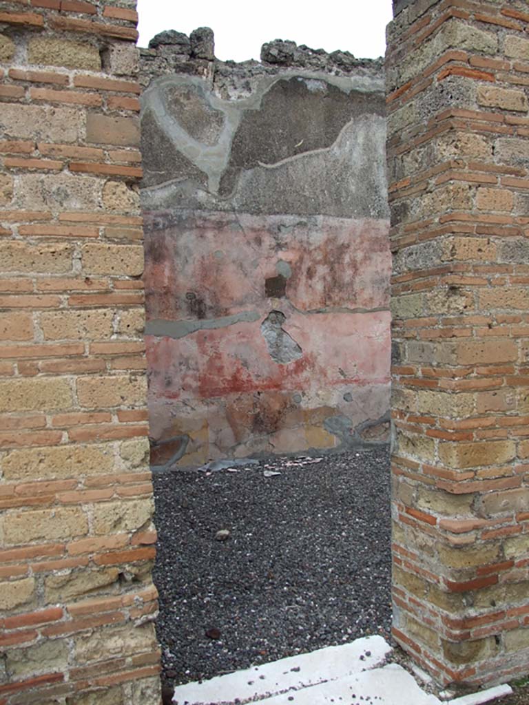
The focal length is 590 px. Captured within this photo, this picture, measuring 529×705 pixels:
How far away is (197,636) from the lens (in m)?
3.63

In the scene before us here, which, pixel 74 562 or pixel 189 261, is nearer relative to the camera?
pixel 74 562

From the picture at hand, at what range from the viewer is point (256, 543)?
4.91 metres

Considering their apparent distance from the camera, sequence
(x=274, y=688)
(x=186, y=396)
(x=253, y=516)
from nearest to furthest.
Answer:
(x=274, y=688)
(x=253, y=516)
(x=186, y=396)

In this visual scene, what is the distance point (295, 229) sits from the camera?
7285mm

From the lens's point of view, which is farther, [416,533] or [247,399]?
[247,399]

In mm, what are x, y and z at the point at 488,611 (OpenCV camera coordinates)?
(1099, 1271, 2902)

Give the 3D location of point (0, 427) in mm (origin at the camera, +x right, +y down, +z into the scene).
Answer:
(-1019, 291, 2285)

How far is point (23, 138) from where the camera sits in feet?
7.55

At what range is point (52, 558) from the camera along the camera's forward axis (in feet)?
7.74

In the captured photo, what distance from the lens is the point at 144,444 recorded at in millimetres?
2471

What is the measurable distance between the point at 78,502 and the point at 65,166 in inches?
52.8

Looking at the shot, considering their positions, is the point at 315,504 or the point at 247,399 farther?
the point at 247,399

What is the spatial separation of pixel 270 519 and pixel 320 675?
2.33 meters

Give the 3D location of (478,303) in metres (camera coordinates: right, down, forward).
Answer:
(1.02, -0.23, 2.81)

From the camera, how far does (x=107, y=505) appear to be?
241 cm

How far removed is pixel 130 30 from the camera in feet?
7.95

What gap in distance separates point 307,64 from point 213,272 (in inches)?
114

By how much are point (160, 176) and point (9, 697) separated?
5643 mm

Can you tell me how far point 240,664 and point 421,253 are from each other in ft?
8.11

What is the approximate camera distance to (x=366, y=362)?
7.59 m

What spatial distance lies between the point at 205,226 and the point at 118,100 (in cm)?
453

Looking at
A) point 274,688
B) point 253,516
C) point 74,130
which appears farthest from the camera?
point 253,516
